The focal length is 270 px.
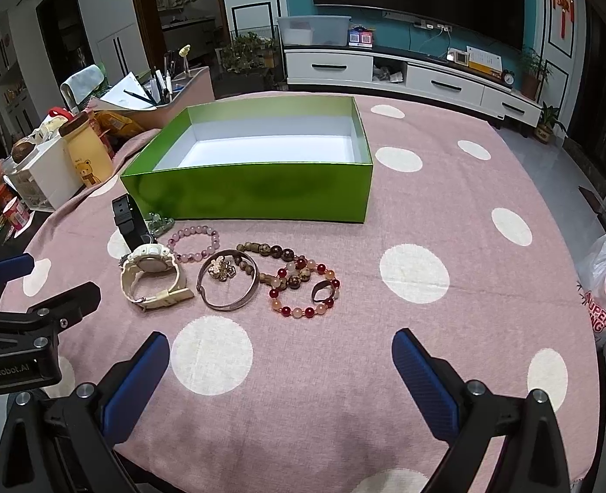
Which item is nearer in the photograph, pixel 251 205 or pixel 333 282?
pixel 333 282

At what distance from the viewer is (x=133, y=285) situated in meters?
0.240

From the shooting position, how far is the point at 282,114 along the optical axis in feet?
1.268

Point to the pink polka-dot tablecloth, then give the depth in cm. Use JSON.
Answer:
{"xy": [438, 200], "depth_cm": 30.8}

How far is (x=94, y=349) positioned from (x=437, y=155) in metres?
0.530

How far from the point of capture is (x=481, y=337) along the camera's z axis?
0.192 metres

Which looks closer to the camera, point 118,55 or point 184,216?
point 184,216

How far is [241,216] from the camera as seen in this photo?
0.950ft

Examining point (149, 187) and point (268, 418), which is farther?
point (149, 187)

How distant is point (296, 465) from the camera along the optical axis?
0.139 m

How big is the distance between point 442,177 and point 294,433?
1.186 feet

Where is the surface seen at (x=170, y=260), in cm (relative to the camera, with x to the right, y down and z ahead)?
(-12.5, 1.3, 23.0)

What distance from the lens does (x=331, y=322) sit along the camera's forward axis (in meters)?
0.213

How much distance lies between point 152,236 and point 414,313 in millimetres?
290

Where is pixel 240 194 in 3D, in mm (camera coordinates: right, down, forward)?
(-62, -53, 263)

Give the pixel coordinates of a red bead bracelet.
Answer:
[303, 298]

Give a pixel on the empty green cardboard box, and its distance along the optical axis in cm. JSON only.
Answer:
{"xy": [251, 191], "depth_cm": 26.0}

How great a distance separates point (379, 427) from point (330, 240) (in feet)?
0.592

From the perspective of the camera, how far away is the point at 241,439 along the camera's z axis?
0.497 feet

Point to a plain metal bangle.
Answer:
[228, 285]

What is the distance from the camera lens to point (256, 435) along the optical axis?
154 mm
